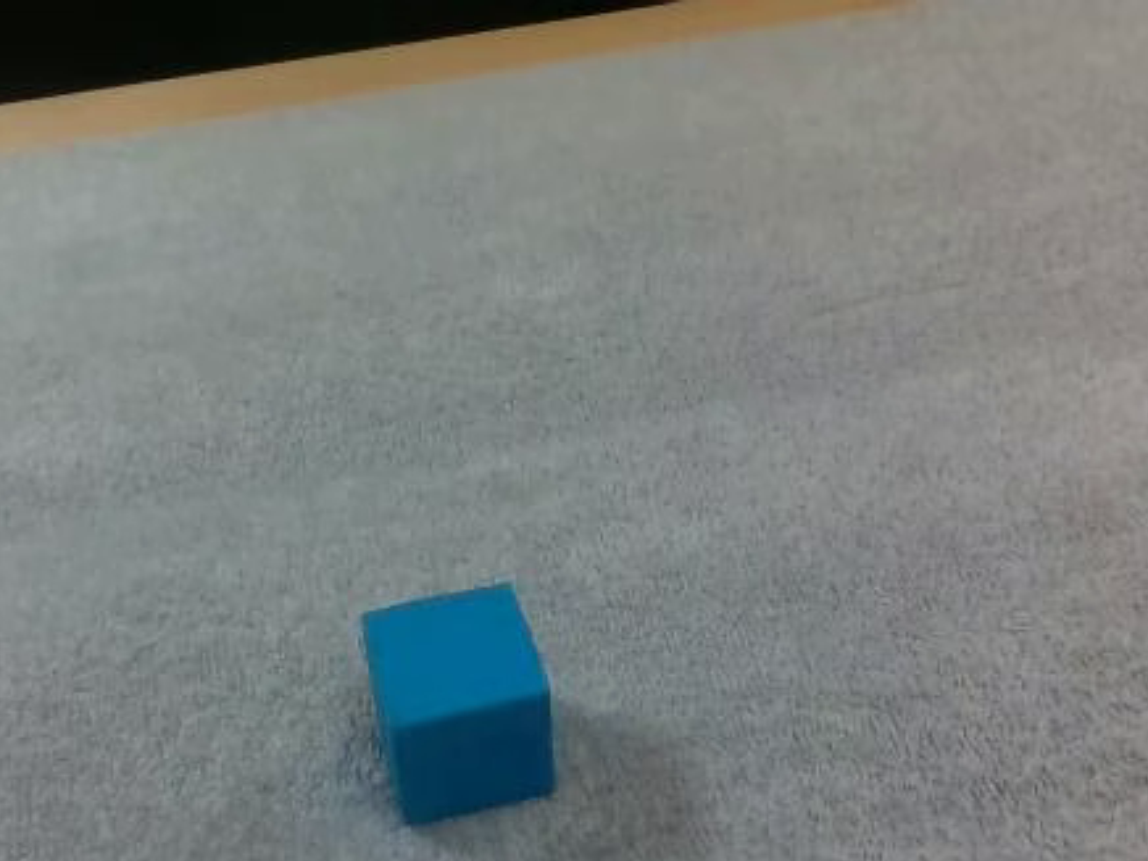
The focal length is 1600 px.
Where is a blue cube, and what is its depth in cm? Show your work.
Location: (456, 672)
Edges: (437, 595), (486, 805)
Span in the image = sqrt((486 - 437)^2 + (805 - 595)^2) = 216 px
Actual span: about 5.1 cm
Depth = focal length * actual span / span in the image = 1600 * 5.1 / 216 = 37.8 cm
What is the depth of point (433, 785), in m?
0.372
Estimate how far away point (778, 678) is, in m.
0.410
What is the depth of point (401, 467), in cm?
47.8
